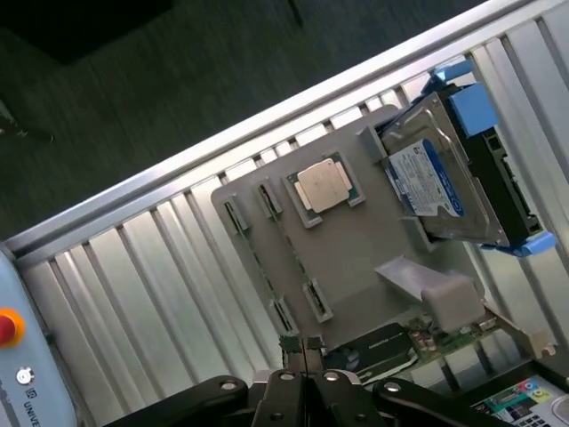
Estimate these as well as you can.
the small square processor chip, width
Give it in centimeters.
5.0
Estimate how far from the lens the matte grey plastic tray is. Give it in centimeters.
34.9
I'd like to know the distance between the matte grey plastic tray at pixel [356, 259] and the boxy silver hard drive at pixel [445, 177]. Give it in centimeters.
14.0
